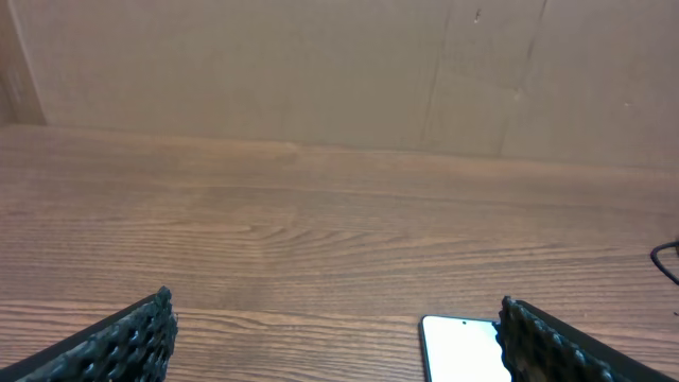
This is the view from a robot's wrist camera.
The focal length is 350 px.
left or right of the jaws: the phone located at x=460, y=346 Right
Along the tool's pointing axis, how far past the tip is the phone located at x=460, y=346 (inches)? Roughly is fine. 5 in
